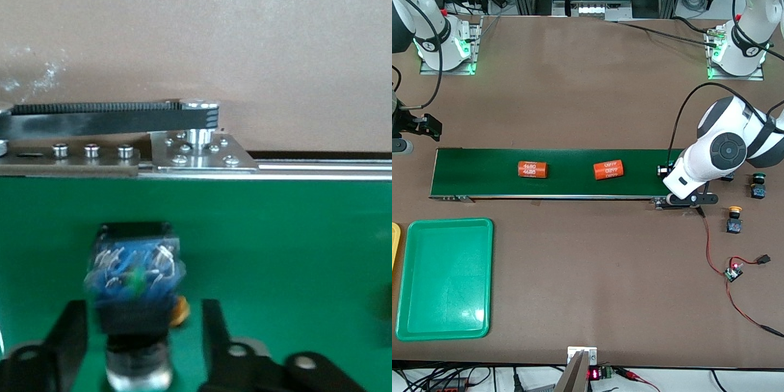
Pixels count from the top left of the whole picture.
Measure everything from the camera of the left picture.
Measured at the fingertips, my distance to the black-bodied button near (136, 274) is 0.8 inches.
